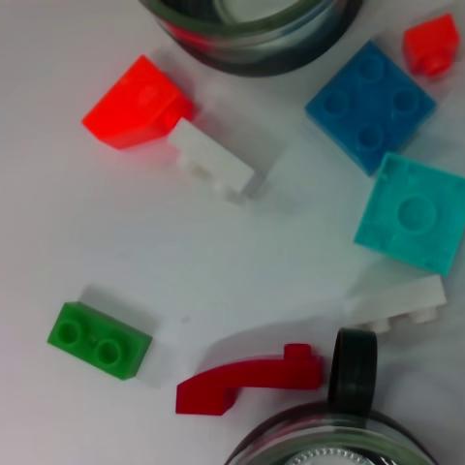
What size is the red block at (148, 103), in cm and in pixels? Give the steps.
True span ≈ 3.1 cm
Endpoints: (109, 144), (171, 81)
Span in the image = √((171 − 109)² + (144 − 81)²) = 88 px
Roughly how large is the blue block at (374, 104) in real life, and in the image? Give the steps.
True span ≈ 3.1 cm
Endpoints: (337, 142), (404, 74)
Span in the image = √((404 − 337)² + (142 − 74)²) = 95 px
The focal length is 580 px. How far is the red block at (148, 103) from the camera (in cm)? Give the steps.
Distance from the camera = focal length × true span / span in the image = 580 × 3.1 / 88 = 20.4 cm
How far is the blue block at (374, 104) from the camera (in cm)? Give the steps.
Distance from the camera = focal length × true span / span in the image = 580 × 3.1 / 95 = 18.9 cm
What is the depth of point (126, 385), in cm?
21.0
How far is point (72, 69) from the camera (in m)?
0.22
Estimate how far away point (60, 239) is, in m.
0.22
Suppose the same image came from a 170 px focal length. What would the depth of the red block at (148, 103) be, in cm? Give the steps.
Distance from the camera = focal length × true span / span in the image = 170 × 3.1 / 88 = 6.0 cm
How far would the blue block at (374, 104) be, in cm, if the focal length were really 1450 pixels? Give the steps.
Distance from the camera = focal length × true span / span in the image = 1450 × 3.1 / 95 = 47.3 cm
